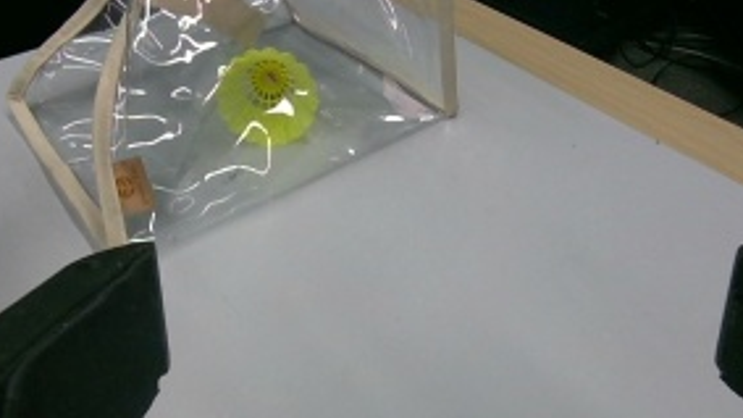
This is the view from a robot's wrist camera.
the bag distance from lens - 37.1cm
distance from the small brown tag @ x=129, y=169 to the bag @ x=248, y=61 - 10.5cm
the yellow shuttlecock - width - 6.5cm
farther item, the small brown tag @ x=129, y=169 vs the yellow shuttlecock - the yellow shuttlecock
